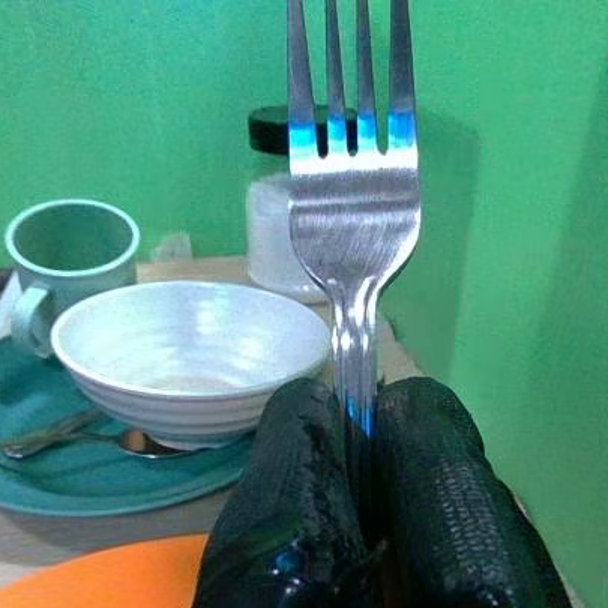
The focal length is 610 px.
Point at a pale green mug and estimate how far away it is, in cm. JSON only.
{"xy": [72, 248], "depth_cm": 39.5}
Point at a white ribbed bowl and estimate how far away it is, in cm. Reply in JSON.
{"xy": [182, 359], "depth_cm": 34.8}
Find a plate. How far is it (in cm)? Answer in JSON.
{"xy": [5, 394], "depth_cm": 35.3}
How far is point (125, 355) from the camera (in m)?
0.340
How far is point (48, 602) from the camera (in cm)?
23.8
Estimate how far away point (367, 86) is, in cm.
11.5
